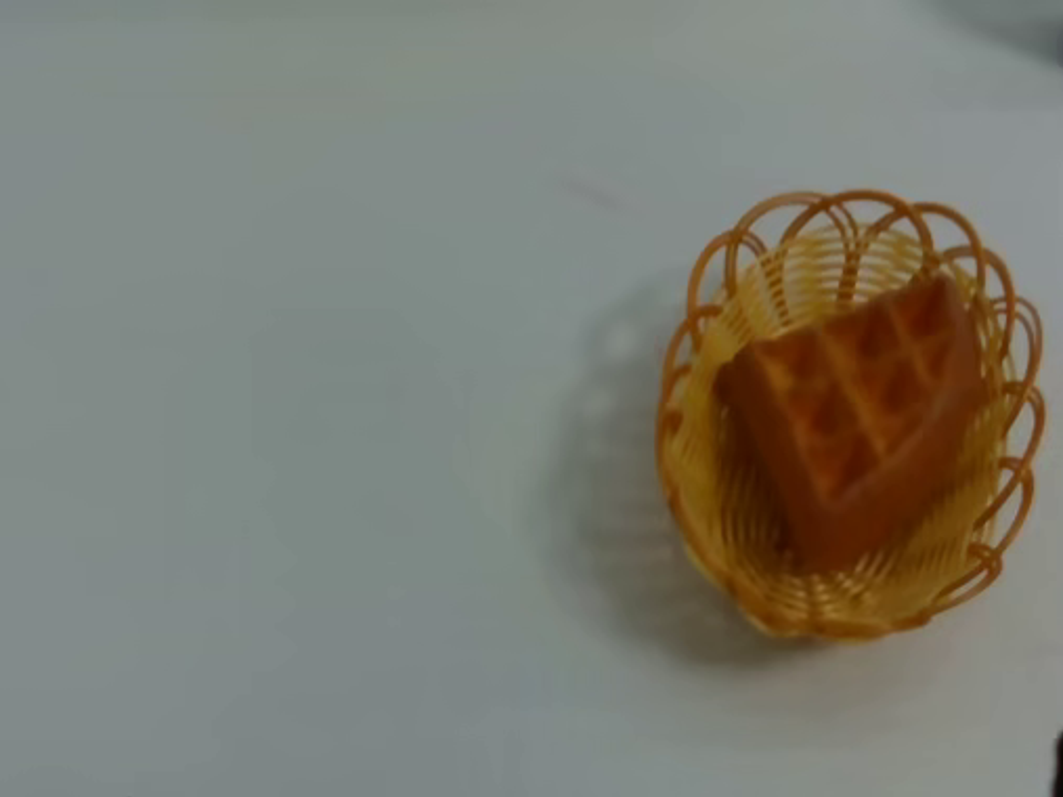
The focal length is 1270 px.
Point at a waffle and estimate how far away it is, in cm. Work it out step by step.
Pixel: (860, 412)
Opposite edges: (764, 473), (979, 368)
Span in pixels = √((979 − 764)² + (473 − 368)²) = 239 px
Actual span ≈ 7.4 cm
Distance = focal length × actual span ÷ span in pixels = 1270 × 7.4 ÷ 239 = 39.3 cm
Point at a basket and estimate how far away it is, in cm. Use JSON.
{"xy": [709, 493], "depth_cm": 40.4}
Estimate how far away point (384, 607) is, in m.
0.404
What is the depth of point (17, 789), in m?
0.363
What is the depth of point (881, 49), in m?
0.585
